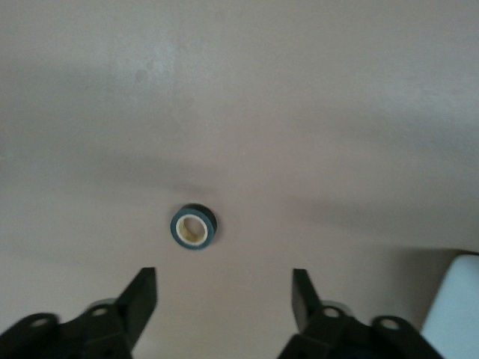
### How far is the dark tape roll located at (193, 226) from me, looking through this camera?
35.6 cm

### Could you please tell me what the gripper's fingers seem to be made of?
Black plastic or painted metal

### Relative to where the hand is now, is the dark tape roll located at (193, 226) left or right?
left

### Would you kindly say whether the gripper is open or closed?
The gripper is open, with a wide gap between its two fingers.

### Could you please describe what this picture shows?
A small dark roll of tape lies on a plain, pale greyish surface in front of two black gripper fingers, with part of a pale, rounded-cornered object at the lower right edge.

